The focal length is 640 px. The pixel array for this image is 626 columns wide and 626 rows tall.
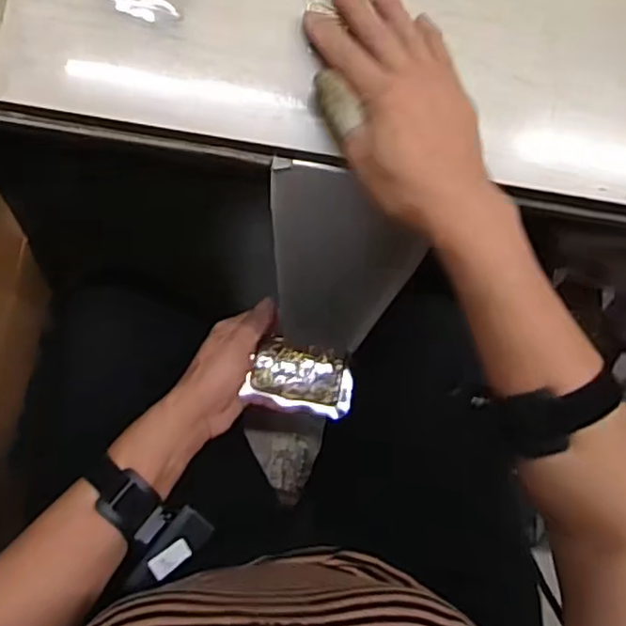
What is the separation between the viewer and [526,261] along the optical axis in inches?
14.52

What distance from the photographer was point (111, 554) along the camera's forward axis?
43.9cm

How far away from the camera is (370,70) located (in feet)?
1.206

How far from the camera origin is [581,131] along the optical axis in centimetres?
42.1

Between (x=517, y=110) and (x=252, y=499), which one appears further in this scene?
(x=252, y=499)

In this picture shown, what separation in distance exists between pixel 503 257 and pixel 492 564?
28.8 centimetres

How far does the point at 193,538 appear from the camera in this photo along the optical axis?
18.65 inches

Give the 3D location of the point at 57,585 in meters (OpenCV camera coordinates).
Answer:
(-0.162, 0.172, 0.408)

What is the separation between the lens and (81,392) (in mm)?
602

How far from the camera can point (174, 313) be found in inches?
27.22

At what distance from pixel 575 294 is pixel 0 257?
0.759m

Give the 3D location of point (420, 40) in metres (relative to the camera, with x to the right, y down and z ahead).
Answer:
(0.065, -0.165, 0.385)

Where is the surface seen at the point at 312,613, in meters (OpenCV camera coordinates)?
(-0.001, 0.154, 0.343)

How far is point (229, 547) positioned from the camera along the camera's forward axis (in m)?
0.631

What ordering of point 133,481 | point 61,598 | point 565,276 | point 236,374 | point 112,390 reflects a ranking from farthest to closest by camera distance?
point 565,276 > point 112,390 > point 236,374 > point 133,481 > point 61,598

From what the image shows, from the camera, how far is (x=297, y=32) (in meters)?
0.397

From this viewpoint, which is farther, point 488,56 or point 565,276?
point 565,276

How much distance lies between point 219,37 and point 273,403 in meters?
0.290

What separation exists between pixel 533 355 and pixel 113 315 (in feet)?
1.403

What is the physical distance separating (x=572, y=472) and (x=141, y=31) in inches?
14.37

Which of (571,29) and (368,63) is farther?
(571,29)

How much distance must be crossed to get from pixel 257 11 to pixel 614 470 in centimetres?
33.9

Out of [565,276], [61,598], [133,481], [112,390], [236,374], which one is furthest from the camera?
[565,276]
